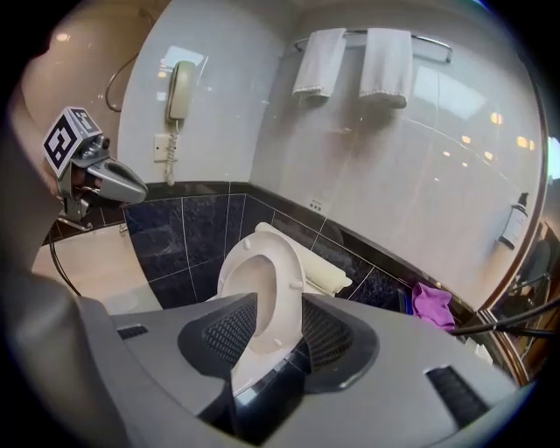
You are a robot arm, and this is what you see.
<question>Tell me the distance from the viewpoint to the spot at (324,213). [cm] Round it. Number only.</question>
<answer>47</answer>
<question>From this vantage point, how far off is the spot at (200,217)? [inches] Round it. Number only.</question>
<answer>23</answer>
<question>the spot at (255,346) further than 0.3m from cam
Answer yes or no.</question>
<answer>yes</answer>
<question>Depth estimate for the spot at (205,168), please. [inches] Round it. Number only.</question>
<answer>19</answer>
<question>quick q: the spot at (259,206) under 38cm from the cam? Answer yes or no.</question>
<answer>no</answer>
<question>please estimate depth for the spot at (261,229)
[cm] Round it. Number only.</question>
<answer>59</answer>
